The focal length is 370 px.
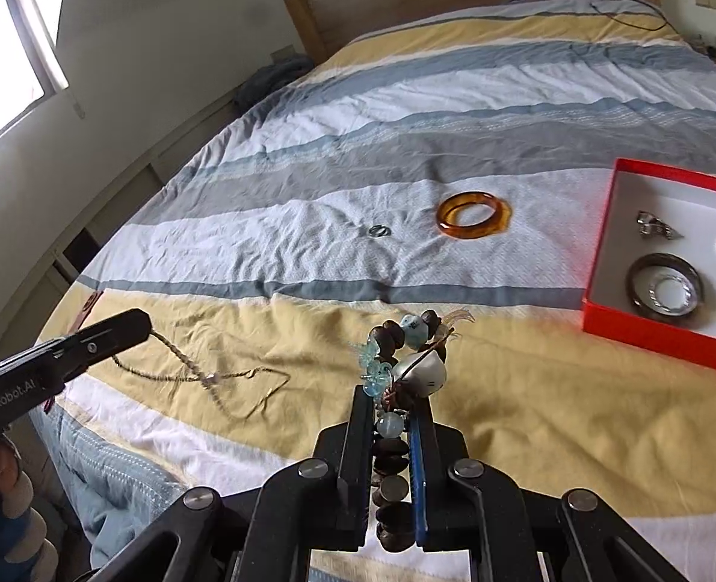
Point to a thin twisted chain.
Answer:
(205,379)

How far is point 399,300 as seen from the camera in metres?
0.339

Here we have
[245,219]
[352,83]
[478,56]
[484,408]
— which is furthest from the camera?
[352,83]

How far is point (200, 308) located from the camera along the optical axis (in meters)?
0.458

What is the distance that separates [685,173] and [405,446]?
0.387 metres

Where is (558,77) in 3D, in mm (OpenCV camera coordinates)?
(420, -468, 618)

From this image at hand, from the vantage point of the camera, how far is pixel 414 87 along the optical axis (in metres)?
0.826

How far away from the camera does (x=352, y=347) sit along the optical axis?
0.311 m

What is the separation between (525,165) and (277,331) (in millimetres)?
351

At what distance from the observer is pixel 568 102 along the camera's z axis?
1.677 feet

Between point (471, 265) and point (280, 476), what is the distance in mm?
302

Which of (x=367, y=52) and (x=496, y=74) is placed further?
(x=367, y=52)

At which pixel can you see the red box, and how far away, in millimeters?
(682,336), 174 millimeters

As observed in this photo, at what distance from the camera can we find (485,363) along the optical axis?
0.255 m

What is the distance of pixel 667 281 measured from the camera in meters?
0.233

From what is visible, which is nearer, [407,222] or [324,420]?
[324,420]

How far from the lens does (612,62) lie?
2.070 feet

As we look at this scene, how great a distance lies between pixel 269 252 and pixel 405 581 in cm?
41.3

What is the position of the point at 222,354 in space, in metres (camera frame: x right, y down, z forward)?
(-0.144, 0.066, 0.372)
